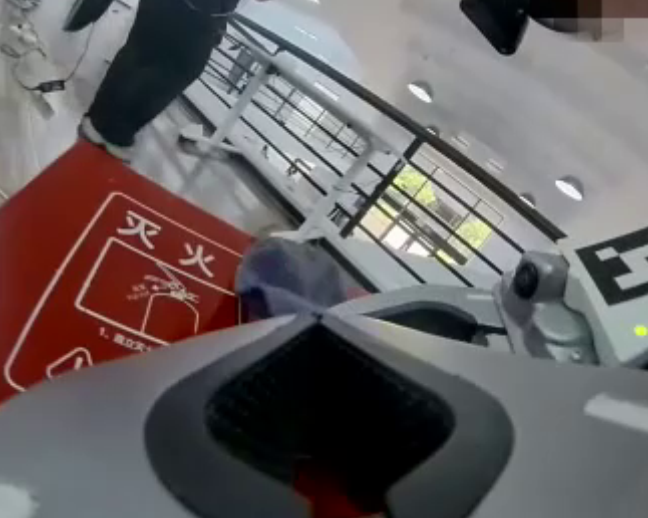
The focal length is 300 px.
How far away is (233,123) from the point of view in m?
1.86

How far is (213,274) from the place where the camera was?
0.600ft

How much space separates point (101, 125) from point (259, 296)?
4.609ft

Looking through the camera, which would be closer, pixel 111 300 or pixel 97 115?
pixel 111 300

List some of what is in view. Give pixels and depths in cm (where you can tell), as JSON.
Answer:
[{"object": "cloth", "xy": [275, 268]}, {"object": "box", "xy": [55, 304], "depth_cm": 10.1}]

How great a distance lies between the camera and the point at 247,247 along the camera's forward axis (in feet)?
0.75

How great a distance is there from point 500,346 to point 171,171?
61.29 inches

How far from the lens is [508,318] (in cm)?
14.5

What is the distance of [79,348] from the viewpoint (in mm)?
100

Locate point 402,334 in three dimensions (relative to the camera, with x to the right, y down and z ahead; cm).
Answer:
(2.5, 2.5, 10.1)

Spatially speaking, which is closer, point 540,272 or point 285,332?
point 285,332

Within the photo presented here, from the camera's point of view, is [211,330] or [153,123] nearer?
[211,330]

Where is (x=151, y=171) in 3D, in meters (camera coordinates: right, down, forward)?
(-0.801, -0.368, 1.238)

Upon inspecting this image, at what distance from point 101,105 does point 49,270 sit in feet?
4.56

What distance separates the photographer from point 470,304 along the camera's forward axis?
159 mm

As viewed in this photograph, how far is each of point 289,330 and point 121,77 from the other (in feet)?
4.51

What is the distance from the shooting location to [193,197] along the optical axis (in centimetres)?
134.8

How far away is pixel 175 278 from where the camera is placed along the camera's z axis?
15.9 cm
